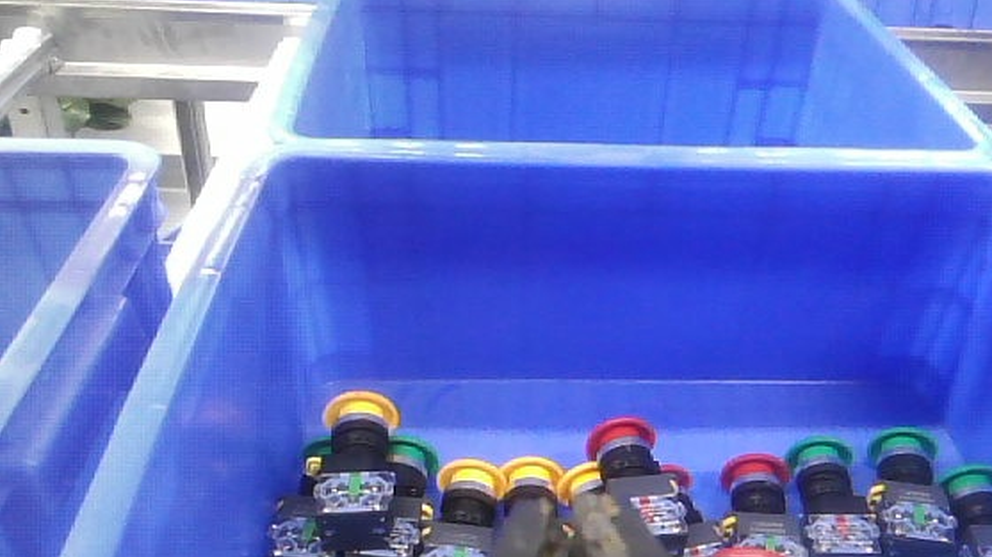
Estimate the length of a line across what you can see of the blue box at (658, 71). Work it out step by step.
Real span ≈ 42.9 cm
Endpoints: (298, 57), (939, 82)
Span in pixels = √((939 - 298)² + (82 - 57)²) = 641 px
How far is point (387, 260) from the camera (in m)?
0.50
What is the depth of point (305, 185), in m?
0.47
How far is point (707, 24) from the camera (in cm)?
75.1
